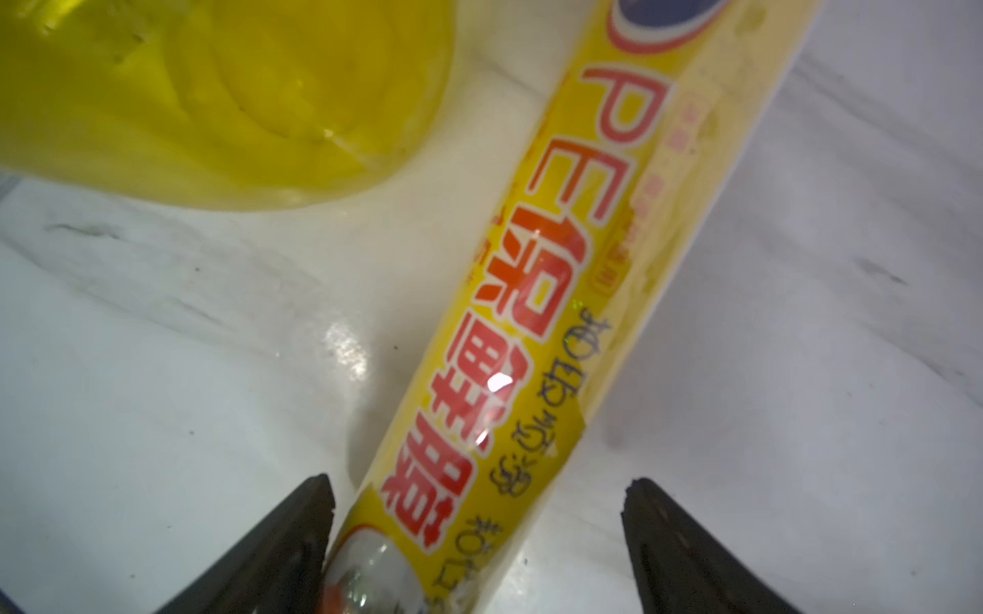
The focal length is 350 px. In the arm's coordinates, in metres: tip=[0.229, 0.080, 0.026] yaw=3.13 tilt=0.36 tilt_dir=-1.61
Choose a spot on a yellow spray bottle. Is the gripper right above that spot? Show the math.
Yellow spray bottle: at (213, 89)
Going straight down, the gripper lands at: (484, 472)
Gap right in the image ≈ -0.070 m
Gap up in the image ≈ 0.103 m
Image right, in the arm's axes = (cos(yaw), sin(yaw)) = (cos(3.13), sin(3.13)) = (-1.000, 0.012)
Image up, in the arm's axes = (-sin(yaw), cos(yaw)) = (-0.012, -1.000)
Move = gap right × image right + gap up × image up = -0.070 × (-1.000, 0.012) + 0.103 × (-0.012, -1.000) = (0.069, -0.104) m
Goal = tip + move = (0.229, 0.080) + (0.069, -0.104) = (0.298, -0.024) m
Length of the move = √(0.069² + (-0.104)²) = 0.125 m
Lined up (within 0.02 m)? 0.125 ≥ 0.02, so no
